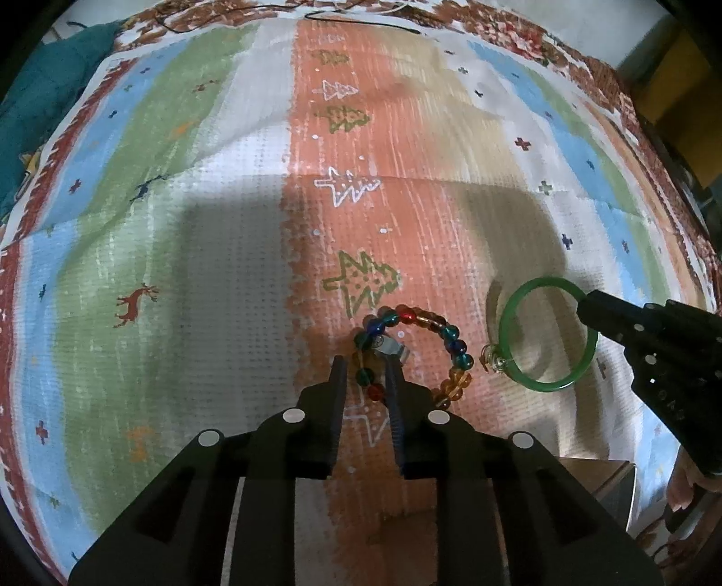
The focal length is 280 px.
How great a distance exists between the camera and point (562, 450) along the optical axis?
0.141 meters

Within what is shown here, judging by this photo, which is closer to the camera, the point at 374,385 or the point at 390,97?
the point at 374,385

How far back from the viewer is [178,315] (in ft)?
0.418

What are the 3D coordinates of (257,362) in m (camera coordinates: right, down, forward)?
(-0.054, 0.033, 0.130)

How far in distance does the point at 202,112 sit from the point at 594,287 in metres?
0.385

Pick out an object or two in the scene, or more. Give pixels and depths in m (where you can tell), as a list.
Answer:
- silver charm (389, 345): 0.138 m
- small clear ring (494, 360)
- bangle (505, 322)

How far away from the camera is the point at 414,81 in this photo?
23.5 centimetres

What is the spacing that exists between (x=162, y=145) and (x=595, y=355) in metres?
0.400

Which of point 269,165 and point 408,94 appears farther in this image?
point 408,94

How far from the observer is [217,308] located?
0.134m

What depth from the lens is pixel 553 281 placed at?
0.148 m

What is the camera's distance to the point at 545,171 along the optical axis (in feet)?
0.718

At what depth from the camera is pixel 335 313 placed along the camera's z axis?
0.478 ft

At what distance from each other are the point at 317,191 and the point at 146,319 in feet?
0.430

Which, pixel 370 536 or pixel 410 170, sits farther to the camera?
pixel 410 170

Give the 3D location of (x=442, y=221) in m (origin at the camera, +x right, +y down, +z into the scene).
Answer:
(0.052, -0.051, 0.176)

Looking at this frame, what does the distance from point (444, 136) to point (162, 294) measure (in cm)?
24.4

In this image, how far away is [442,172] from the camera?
19.1 cm
